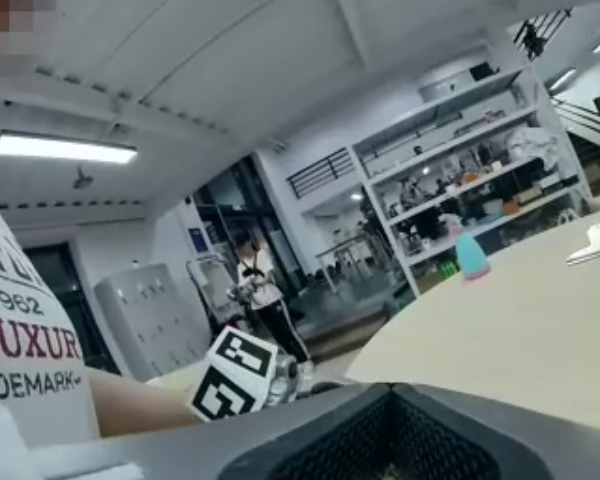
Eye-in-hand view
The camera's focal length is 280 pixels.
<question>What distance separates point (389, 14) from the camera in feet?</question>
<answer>7.2</answer>
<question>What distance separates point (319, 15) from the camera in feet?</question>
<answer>6.8</answer>
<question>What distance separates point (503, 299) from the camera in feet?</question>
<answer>1.6</answer>
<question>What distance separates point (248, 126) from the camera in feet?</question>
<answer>11.2</answer>
